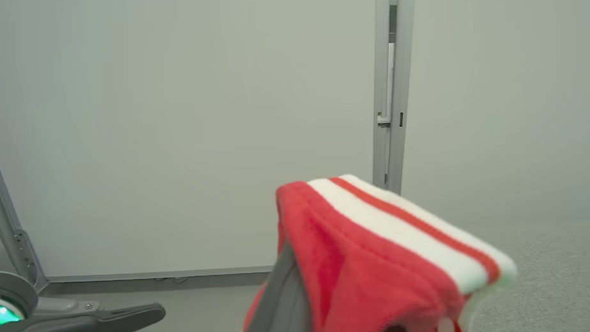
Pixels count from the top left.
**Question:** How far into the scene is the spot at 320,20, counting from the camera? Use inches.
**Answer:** 27.2 in

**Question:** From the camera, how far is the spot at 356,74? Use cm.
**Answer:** 72.2 cm

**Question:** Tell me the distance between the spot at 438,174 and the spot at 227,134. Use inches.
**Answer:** 21.3 in

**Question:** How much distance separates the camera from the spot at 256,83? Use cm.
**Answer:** 73.5 cm

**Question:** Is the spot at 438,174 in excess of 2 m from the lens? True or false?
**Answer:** false

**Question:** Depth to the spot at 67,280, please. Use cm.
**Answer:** 91.7 cm

